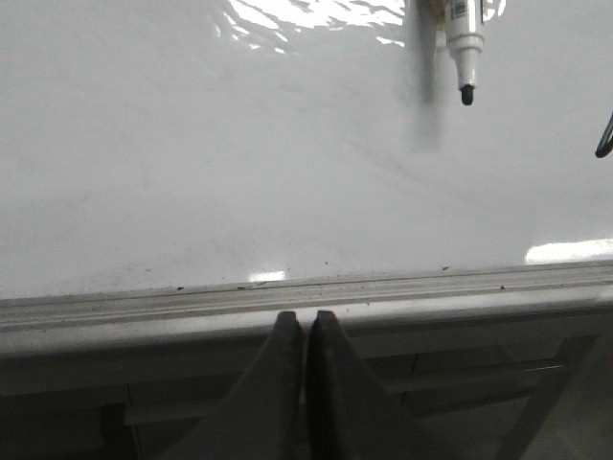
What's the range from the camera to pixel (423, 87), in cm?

21 cm

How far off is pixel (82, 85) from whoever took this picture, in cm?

18 cm

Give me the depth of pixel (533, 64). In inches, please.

9 in

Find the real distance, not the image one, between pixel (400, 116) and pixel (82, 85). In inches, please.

5 in

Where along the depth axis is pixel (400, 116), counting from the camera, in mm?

211 mm

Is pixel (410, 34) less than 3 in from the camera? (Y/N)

N

